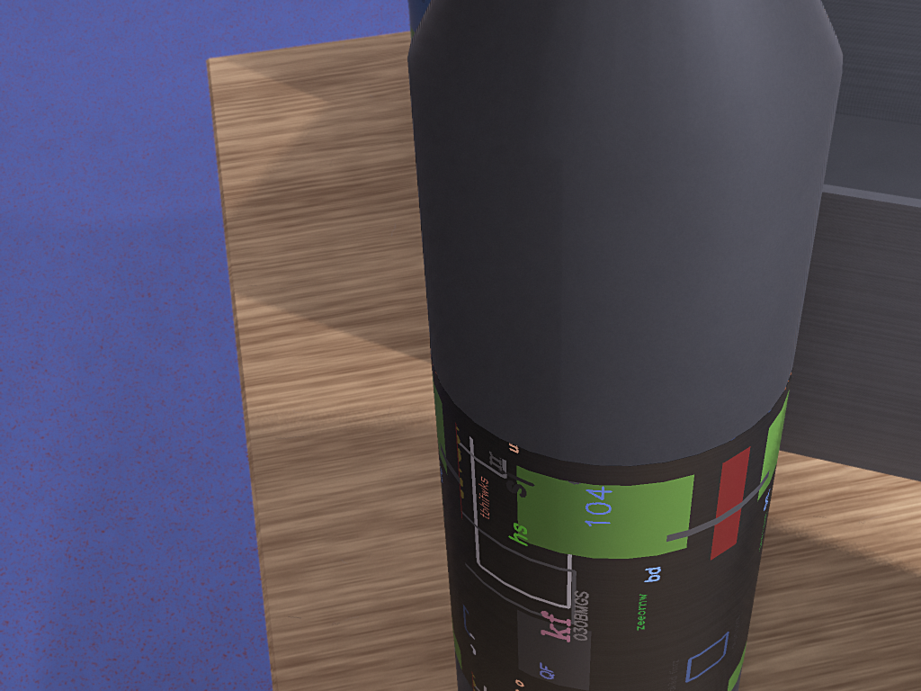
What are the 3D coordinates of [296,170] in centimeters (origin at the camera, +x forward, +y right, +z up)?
(66.0, -8.6, 9.1)

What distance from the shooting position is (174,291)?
5.880ft

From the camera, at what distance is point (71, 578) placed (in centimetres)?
140.5

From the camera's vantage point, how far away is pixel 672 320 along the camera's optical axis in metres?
0.251

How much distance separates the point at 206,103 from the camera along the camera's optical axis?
219.5 centimetres

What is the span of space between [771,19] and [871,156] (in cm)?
44.0

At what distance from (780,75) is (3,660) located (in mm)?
1277

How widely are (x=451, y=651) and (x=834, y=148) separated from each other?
1.170 feet

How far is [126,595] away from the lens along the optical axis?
138.4 centimetres

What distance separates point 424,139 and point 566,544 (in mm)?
103

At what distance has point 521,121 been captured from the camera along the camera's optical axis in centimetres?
23.1

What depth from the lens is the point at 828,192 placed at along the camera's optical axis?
1.357 feet

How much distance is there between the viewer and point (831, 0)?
63.6 cm

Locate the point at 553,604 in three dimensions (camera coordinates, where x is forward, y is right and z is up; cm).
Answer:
(31.3, 2.3, -6.4)

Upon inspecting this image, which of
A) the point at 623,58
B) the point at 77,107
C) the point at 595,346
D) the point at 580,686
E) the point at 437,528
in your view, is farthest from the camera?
the point at 77,107

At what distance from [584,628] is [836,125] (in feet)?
1.405

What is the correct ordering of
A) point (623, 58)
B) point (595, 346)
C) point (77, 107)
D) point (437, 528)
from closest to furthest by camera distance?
point (623, 58) < point (595, 346) < point (437, 528) < point (77, 107)

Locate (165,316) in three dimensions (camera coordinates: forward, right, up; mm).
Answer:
(1751, -409, 40)

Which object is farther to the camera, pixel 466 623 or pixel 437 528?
pixel 437 528

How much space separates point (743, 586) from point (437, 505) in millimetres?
171

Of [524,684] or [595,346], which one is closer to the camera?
[595,346]

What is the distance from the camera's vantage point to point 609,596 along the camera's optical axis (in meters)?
0.306

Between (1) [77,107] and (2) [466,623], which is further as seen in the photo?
(1) [77,107]
